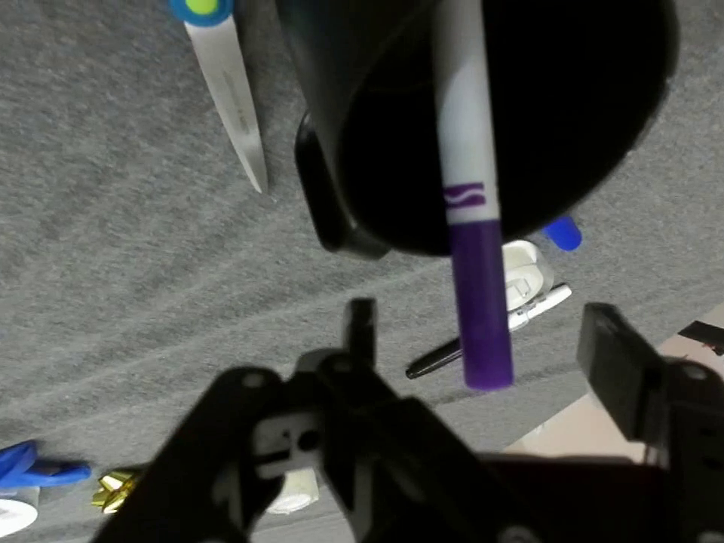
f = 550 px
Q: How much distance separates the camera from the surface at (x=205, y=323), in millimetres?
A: About 333 millimetres from the camera.
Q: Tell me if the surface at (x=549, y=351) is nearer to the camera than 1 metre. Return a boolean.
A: true
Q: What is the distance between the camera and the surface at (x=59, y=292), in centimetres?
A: 28.4 centimetres or so.
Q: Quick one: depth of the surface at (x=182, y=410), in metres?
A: I'd estimate 0.408 metres.
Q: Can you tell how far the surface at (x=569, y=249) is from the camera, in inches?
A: It's 13.7 inches away.
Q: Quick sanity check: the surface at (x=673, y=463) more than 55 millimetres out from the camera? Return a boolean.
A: true
